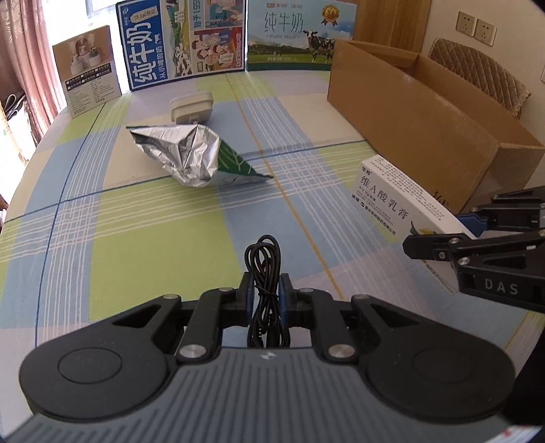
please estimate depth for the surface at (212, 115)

39.0 centimeters

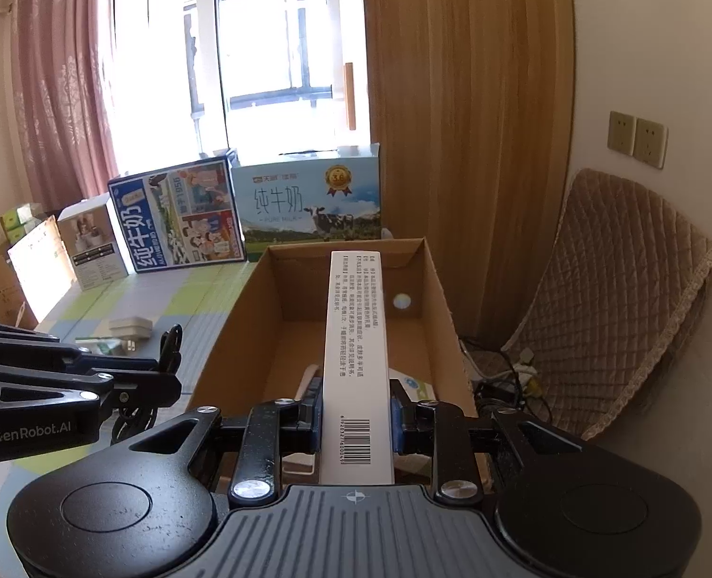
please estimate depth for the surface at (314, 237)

66.7 centimeters

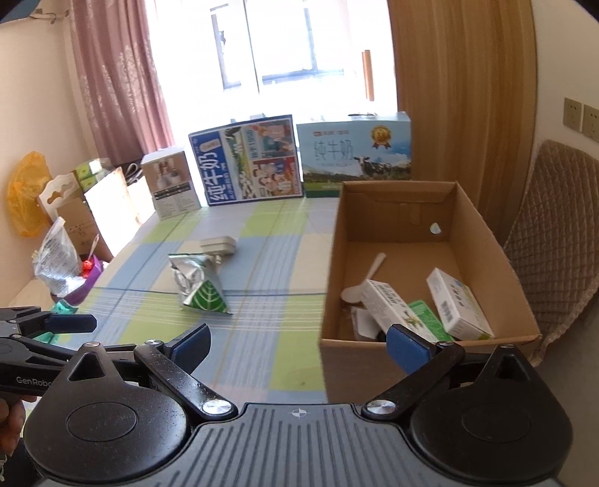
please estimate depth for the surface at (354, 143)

60.7 centimeters

